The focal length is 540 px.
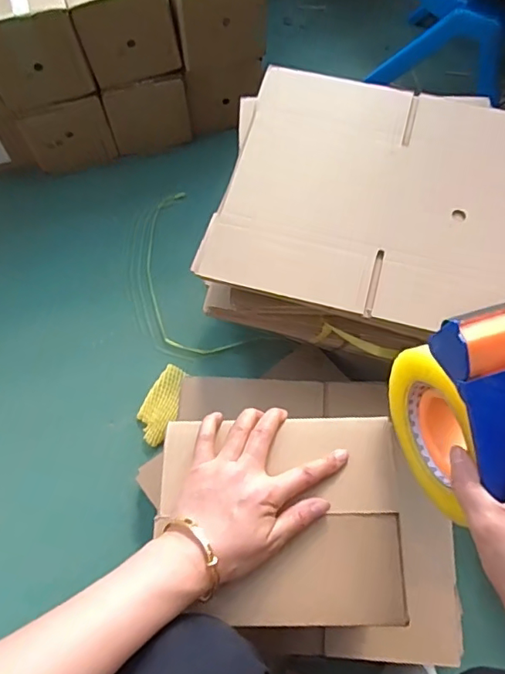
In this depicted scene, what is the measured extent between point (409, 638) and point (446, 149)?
564 mm

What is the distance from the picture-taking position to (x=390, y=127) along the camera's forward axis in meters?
0.641

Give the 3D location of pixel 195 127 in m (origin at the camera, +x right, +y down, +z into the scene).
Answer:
(-0.115, -0.427, 1.079)

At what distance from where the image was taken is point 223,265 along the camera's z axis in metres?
0.593

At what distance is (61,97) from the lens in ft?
3.051

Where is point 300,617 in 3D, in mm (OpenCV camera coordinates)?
(36, 209, 408)

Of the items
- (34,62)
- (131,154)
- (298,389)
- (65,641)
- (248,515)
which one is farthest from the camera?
(131,154)

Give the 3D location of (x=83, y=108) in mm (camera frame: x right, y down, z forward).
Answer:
(-307, -414, 964)

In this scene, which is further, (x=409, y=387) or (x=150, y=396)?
(x=150, y=396)

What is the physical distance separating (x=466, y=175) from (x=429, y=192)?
0.170ft

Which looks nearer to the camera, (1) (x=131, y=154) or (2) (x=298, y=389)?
(2) (x=298, y=389)

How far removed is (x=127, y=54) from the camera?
90.0 centimetres

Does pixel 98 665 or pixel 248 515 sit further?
pixel 248 515

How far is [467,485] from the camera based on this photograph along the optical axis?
1.098 feet

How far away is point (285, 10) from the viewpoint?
1283mm

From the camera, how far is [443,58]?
1.114 m

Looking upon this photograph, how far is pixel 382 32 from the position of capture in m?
1.244

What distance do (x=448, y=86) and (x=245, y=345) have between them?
0.753 metres

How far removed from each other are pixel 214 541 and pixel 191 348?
1.815ft

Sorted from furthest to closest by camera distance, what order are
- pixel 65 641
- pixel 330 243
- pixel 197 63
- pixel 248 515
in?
pixel 197 63
pixel 330 243
pixel 248 515
pixel 65 641

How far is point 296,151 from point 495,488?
0.445 metres

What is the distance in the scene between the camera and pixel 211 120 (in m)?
1.072

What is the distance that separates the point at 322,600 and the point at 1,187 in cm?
97.0
